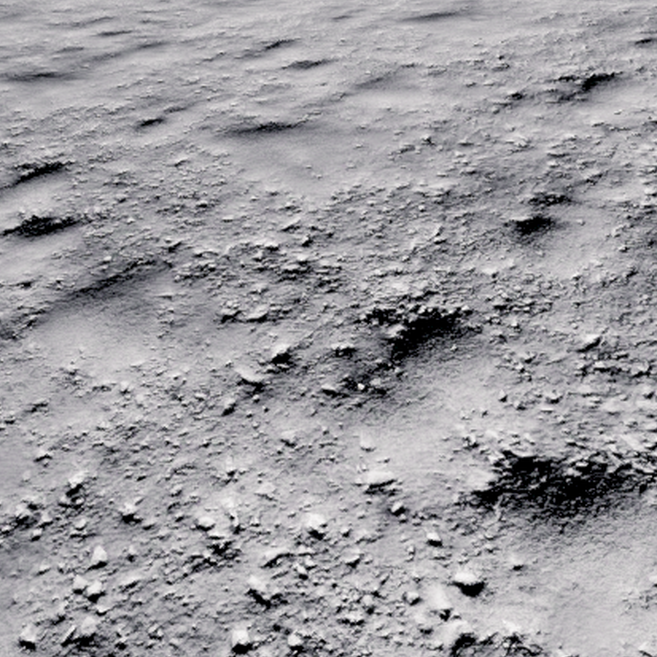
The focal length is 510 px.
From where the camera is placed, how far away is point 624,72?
220 inches

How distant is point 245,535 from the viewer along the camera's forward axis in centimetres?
243

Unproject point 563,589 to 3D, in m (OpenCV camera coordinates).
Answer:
(0.91, 1.02, 2.29)

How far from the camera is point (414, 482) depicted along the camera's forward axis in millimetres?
2588

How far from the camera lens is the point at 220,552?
93.7 inches

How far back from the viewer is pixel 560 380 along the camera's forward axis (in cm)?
296

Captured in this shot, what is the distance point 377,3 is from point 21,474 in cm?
866

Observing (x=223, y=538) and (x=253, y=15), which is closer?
(x=223, y=538)

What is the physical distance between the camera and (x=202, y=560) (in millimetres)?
2359

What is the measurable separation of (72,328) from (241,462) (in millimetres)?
1588

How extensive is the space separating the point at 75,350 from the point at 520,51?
613 cm

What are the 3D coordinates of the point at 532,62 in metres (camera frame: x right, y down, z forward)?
(2.33, -3.10, 5.95)

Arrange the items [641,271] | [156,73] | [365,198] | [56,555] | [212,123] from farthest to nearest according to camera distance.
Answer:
[156,73]
[212,123]
[365,198]
[641,271]
[56,555]

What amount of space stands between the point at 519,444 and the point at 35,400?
106 inches

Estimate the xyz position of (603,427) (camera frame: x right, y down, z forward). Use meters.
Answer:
(1.33, 0.46, 2.77)

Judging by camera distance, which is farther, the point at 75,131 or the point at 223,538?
the point at 75,131

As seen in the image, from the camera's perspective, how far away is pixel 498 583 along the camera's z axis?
7.56ft

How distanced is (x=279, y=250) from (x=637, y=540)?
2604 mm

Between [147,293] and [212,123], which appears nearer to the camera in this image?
[147,293]

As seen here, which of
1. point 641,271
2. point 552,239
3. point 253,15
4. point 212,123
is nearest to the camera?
point 641,271

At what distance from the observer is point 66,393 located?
2941 mm

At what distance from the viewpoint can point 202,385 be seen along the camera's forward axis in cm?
299

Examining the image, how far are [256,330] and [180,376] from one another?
0.57 metres
